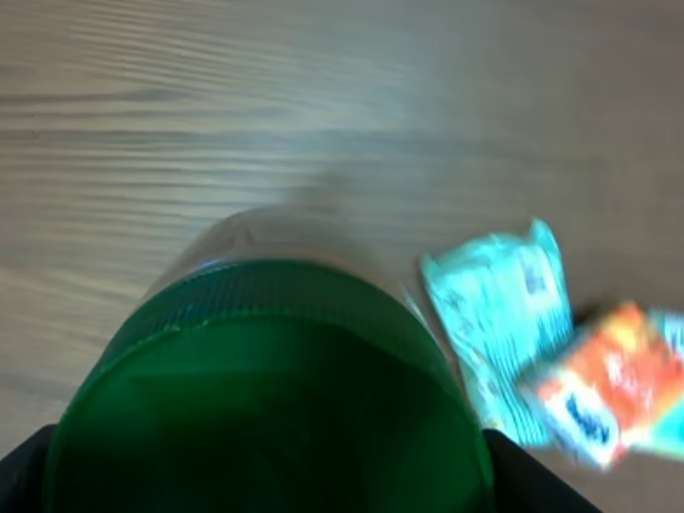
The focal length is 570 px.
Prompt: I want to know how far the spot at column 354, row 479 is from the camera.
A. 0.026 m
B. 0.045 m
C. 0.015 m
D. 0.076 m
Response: D.

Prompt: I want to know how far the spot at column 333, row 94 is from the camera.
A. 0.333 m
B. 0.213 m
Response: A.

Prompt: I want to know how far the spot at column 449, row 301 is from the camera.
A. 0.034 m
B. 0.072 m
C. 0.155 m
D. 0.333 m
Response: D.

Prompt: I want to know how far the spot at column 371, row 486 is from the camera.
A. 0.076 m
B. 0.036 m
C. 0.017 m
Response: A.

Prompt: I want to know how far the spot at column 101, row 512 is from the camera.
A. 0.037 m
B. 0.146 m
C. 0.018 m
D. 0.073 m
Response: D.

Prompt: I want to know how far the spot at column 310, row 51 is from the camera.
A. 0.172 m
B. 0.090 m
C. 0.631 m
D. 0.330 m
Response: D.

